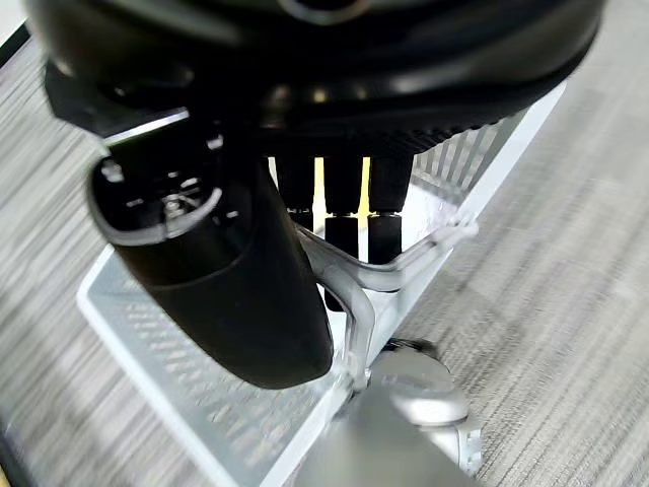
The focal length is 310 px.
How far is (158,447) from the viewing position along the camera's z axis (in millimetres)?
646

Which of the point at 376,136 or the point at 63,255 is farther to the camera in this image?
the point at 63,255

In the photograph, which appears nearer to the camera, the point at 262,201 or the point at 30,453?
the point at 262,201

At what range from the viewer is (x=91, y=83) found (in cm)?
5.0

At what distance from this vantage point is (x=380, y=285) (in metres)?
0.114

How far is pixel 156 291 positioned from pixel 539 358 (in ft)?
2.164

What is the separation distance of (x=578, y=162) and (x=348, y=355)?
74.3 centimetres

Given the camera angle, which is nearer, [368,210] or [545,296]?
[368,210]

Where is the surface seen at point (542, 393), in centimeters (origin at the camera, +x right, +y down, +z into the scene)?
(37.6, 24.3, 52.3)

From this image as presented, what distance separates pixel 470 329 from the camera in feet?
1.897

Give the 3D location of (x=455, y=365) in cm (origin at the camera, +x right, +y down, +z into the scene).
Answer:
(24.5, 21.0, 56.4)

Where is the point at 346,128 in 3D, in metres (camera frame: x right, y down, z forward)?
(0.004, -0.024, 0.059)

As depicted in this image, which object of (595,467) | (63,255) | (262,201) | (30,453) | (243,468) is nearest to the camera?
(262,201)

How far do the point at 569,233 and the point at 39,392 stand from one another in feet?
4.138

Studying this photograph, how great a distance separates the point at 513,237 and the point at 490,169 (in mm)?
458

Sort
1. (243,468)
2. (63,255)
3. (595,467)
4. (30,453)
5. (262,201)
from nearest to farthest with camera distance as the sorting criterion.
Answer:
(262,201) < (243,468) < (595,467) < (30,453) < (63,255)

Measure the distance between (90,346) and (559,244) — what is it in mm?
1085

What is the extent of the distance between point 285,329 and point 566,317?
2.164ft

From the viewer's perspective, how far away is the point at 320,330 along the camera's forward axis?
87 millimetres

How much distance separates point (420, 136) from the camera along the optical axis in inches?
2.62

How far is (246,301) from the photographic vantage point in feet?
0.214

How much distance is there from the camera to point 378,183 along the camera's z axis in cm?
12.3

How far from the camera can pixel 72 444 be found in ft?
2.270
